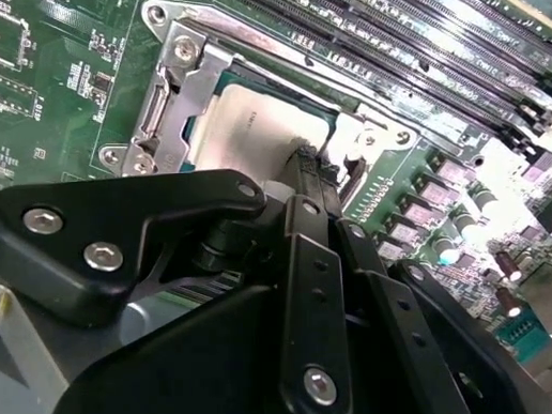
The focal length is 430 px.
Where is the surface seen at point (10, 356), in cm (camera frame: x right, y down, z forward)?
(-4.8, 2.7, 7.7)

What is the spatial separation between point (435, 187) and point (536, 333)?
9.7 centimetres

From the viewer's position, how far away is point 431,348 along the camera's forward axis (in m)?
0.08

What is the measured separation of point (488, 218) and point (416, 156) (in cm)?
4.1

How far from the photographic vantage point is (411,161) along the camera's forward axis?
160 mm

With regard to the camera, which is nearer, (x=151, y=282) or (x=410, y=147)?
(x=151, y=282)

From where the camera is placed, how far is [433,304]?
10.7cm

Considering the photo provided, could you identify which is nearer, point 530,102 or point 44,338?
point 44,338

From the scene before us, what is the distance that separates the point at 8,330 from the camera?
2.86 inches

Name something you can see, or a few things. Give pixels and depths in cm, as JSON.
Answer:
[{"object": "cpu cover", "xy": [172, 95], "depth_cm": 14.2}]

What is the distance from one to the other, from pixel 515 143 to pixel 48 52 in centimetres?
16.0

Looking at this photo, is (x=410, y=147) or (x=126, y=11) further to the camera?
(x=410, y=147)

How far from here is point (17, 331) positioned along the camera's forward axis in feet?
0.23

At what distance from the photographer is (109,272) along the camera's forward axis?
6.9cm

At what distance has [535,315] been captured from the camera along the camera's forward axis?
19.5 cm

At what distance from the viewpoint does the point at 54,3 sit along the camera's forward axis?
132mm

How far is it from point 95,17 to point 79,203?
84 mm

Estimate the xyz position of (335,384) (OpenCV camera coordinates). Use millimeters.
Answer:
(9, 27, 64)
